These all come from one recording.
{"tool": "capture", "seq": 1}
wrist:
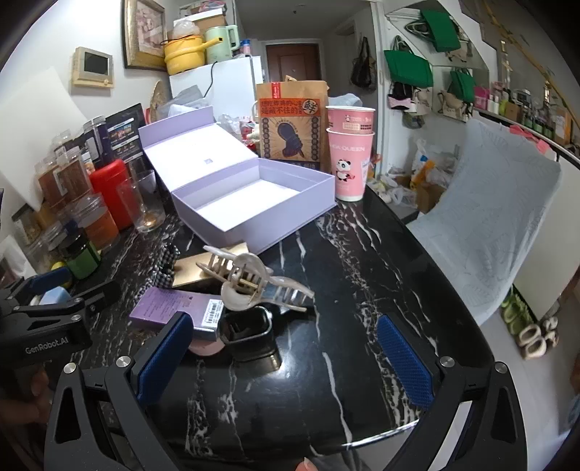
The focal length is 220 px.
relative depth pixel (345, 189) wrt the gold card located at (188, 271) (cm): 16
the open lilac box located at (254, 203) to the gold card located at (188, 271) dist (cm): 23
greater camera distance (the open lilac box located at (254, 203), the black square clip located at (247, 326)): open lilac box
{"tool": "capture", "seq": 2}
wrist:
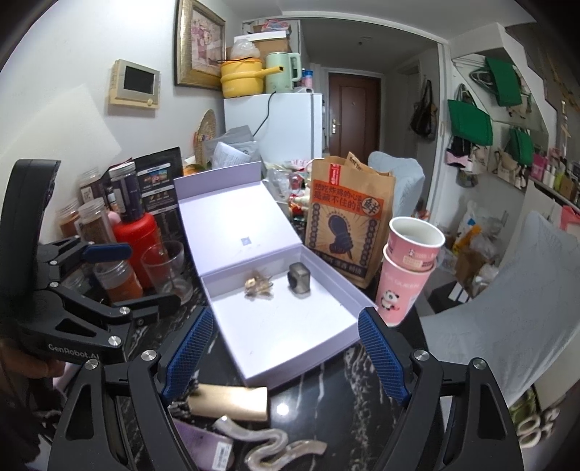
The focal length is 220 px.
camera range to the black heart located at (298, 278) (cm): 41
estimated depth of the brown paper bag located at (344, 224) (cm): 40
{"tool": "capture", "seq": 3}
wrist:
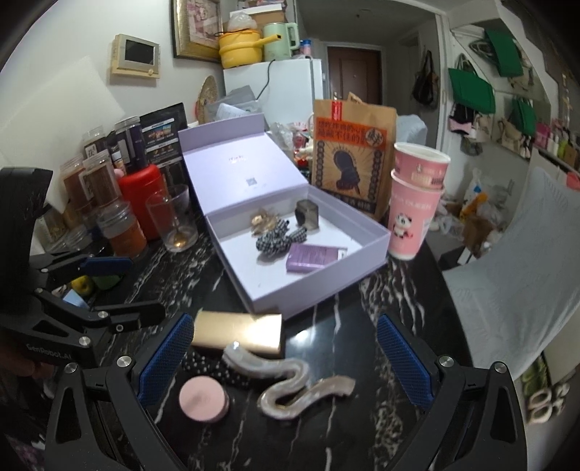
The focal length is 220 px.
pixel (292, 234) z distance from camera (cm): 37
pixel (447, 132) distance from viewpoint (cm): 133
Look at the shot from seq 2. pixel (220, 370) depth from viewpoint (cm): 29
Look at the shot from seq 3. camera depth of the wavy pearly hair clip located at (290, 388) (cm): 17
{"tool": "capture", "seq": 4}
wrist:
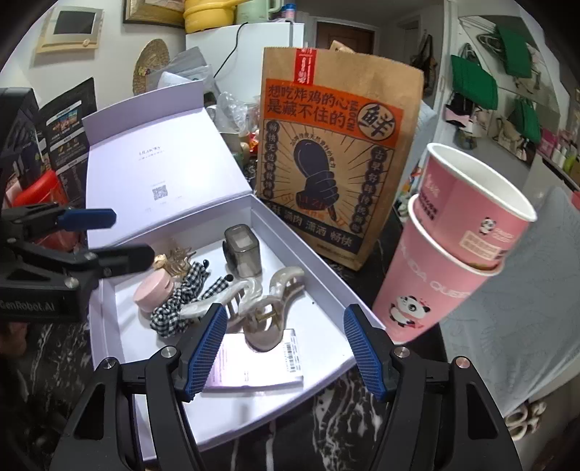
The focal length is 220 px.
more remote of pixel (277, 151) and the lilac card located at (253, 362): pixel (277, 151)
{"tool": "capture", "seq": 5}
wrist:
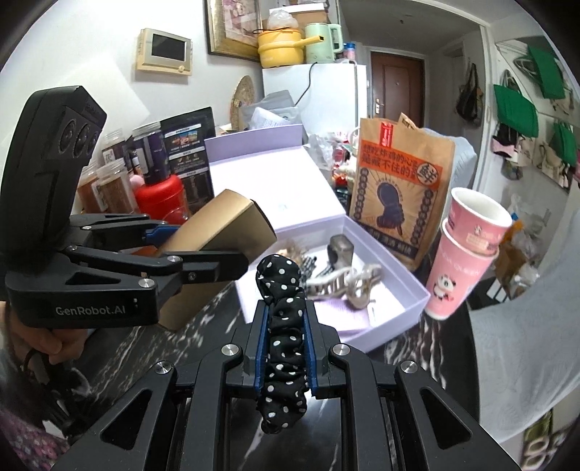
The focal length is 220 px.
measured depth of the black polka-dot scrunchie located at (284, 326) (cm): 10
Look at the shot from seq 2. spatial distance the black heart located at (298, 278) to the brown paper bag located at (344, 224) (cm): 13
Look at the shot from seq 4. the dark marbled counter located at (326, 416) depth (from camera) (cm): 15
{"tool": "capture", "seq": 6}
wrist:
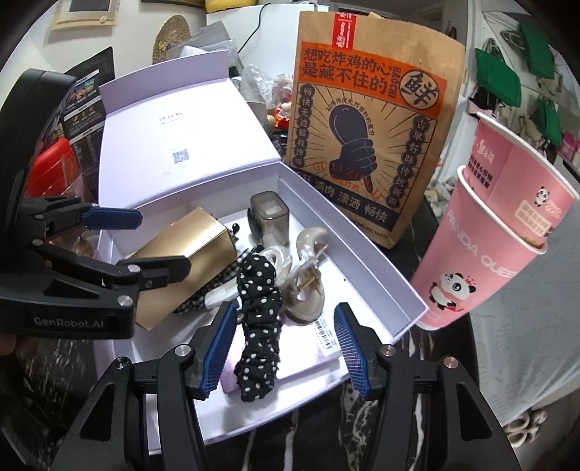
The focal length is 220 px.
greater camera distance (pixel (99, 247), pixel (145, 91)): pixel (145, 91)
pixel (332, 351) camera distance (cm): 15
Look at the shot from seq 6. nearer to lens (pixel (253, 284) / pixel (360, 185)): pixel (253, 284)
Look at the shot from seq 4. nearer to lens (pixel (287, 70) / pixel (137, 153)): pixel (287, 70)
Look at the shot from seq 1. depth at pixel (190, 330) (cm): 11
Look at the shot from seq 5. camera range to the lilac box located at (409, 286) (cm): 27
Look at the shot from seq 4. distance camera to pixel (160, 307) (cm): 19
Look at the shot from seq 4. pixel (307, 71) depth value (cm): 16
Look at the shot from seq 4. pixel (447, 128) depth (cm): 122
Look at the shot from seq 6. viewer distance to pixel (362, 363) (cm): 7
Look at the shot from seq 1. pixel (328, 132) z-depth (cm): 35
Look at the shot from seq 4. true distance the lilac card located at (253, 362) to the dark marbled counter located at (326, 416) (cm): 8
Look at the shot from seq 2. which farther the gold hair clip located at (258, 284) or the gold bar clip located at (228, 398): gold hair clip
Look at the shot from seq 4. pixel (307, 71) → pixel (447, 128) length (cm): 182
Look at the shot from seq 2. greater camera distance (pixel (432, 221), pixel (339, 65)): pixel (339, 65)
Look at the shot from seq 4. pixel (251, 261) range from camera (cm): 23
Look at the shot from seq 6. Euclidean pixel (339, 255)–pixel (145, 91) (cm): 38
